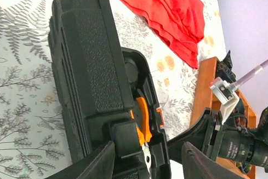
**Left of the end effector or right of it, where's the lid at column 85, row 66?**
Left

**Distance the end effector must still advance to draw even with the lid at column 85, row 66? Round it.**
About 4 centimeters

